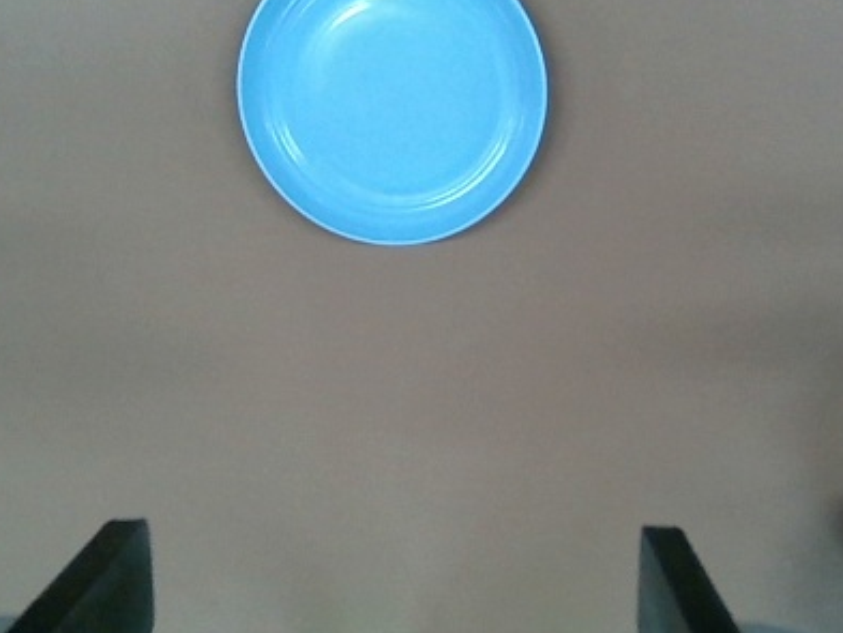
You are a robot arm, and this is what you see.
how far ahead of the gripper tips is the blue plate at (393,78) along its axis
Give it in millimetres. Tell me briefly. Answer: Approximately 398 mm.
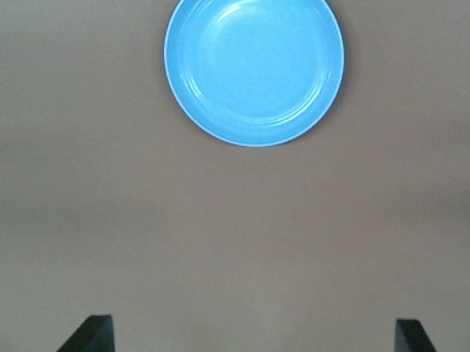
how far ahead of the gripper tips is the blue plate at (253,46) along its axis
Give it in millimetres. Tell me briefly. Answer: Approximately 393 mm.
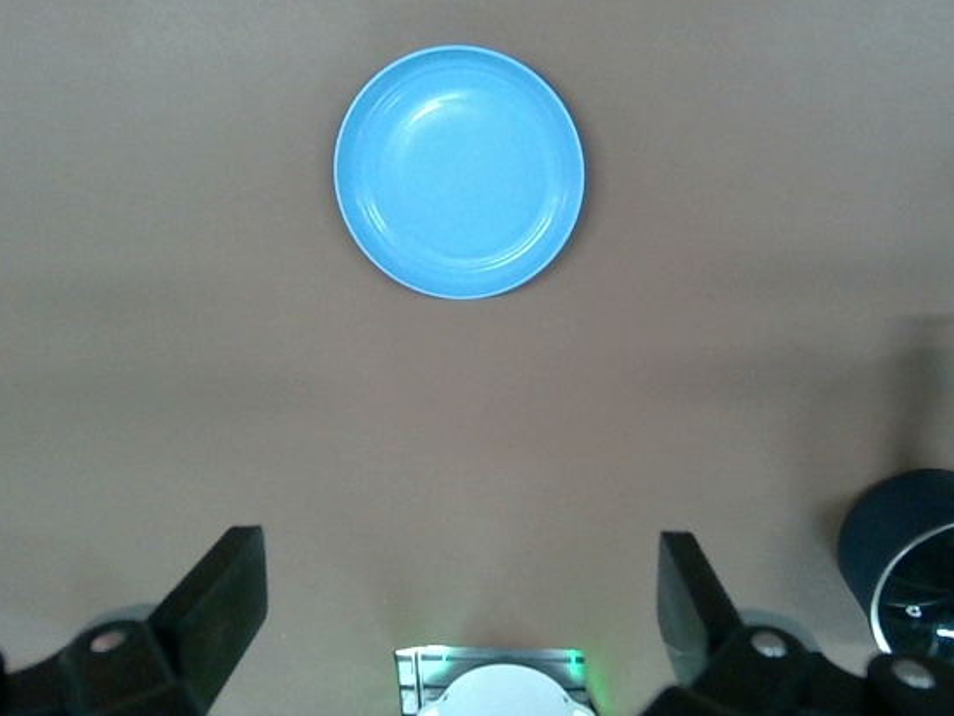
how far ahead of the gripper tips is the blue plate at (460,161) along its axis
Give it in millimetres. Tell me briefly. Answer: Approximately 396 mm.
